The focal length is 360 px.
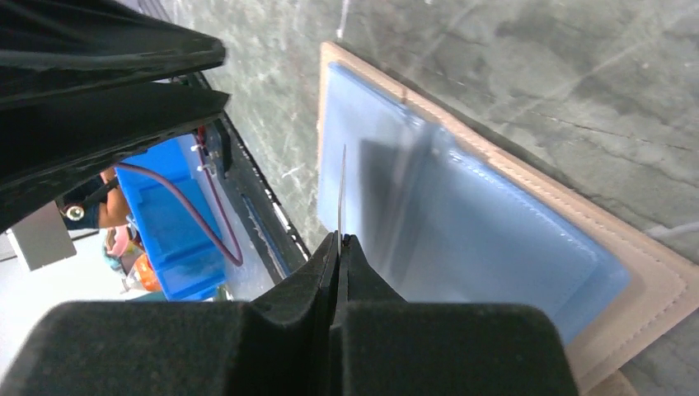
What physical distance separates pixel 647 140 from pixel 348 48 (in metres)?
0.120

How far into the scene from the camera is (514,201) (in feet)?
0.346

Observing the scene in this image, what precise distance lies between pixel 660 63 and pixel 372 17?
0.321 feet

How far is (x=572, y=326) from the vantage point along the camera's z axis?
0.098m

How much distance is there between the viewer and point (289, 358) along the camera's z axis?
0.049m

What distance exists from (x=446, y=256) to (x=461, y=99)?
2.33 inches

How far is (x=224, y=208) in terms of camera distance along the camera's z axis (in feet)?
1.650

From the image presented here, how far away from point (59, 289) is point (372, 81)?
3.396 metres

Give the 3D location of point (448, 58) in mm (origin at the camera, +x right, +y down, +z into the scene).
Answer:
(30, -46, 118)

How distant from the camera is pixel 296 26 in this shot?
0.632 feet

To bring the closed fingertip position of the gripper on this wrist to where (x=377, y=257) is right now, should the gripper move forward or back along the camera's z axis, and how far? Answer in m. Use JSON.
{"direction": "forward", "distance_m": 0.034}

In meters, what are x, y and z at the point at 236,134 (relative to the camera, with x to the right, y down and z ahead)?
(-0.120, -0.062, 0.359)

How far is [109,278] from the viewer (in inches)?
109.85

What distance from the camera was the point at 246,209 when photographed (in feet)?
1.297

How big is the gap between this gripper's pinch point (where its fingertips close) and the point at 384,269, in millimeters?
41

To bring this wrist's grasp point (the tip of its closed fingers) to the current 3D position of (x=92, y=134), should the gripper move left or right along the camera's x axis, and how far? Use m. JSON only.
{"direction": "left", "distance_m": 0.083}

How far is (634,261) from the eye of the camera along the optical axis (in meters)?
0.086

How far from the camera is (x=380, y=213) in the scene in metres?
0.167

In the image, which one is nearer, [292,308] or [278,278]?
[292,308]

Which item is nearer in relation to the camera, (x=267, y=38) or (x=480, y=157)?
(x=480, y=157)

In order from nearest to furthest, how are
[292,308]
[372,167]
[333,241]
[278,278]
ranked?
[292,308]
[333,241]
[372,167]
[278,278]

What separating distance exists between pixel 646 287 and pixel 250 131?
29.0 cm

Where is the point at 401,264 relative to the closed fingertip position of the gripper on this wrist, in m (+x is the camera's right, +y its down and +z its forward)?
(0.027, 0.013, 0.017)

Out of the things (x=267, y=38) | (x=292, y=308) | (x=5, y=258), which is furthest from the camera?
(x=5, y=258)

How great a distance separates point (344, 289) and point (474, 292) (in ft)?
0.212

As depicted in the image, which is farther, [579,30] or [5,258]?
[5,258]

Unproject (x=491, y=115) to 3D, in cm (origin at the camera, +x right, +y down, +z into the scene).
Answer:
(4.2, -2.5, 11.0)
